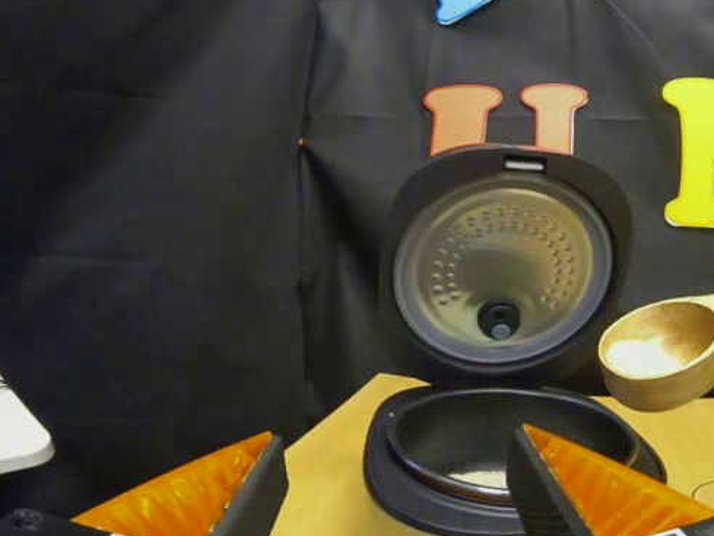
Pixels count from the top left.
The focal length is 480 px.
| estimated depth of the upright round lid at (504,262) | 38 cm |
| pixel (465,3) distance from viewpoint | 83 cm |
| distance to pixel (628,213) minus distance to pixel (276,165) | -64 cm |
